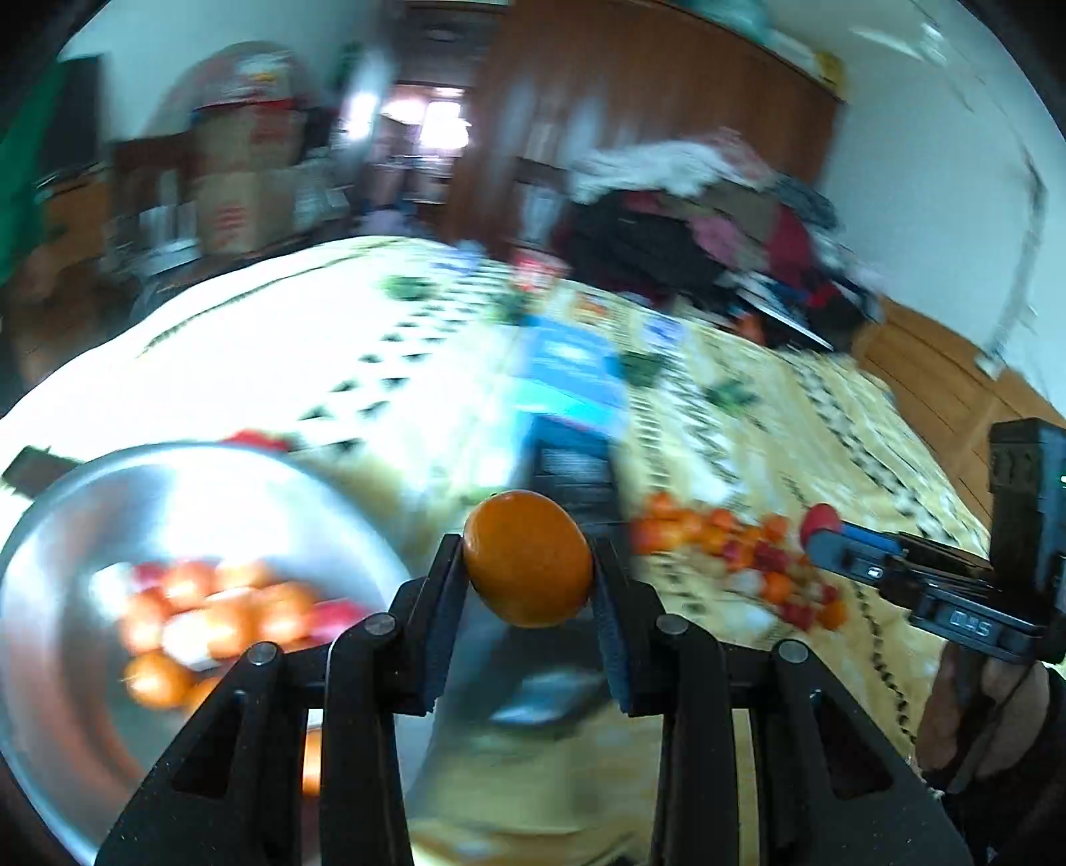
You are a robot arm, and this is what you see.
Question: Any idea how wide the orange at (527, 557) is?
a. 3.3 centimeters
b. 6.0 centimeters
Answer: a

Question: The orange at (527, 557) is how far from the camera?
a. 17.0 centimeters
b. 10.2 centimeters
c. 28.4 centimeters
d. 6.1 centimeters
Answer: b

